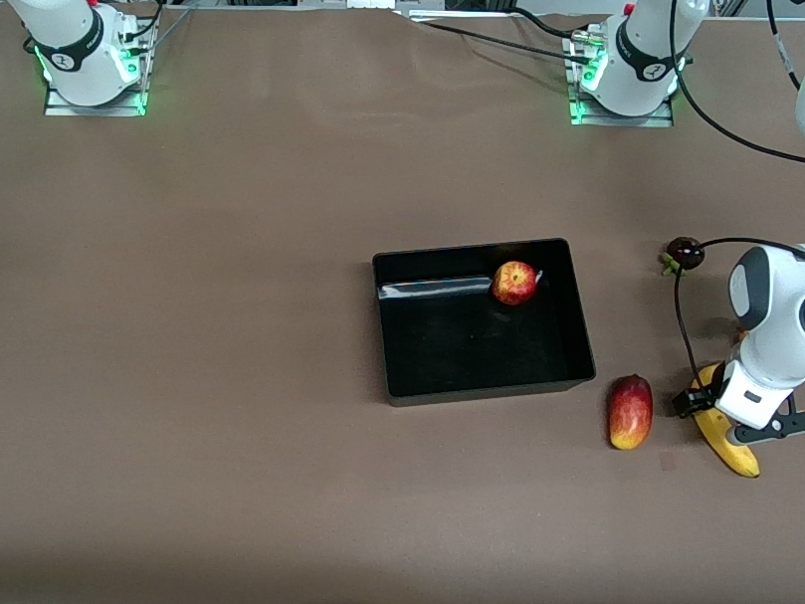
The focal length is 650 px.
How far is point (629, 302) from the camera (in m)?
1.13
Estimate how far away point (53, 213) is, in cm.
118.6
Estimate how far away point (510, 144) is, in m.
1.24
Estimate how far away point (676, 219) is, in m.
1.19
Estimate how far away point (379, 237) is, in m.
1.17
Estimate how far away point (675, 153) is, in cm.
123.2
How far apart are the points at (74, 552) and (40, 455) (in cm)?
16.8
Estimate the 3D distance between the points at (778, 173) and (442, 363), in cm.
74.5
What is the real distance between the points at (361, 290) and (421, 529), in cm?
41.5
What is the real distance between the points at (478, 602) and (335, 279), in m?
0.57
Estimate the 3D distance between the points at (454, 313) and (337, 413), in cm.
26.5
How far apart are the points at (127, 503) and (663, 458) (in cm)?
85.8
